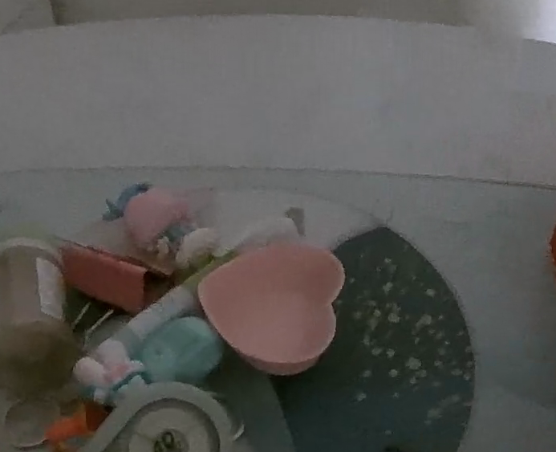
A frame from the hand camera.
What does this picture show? A cluttered group of small items, including a pink heart-shaped dish and some pastel-coloured objects, sits on a pale surface beside a dark green speckled area.
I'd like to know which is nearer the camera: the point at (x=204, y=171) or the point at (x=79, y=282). The point at (x=79, y=282)
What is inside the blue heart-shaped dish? The heart-shaped dish is pink rather than blue, and it looks empty.
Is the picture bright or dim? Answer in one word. Dim
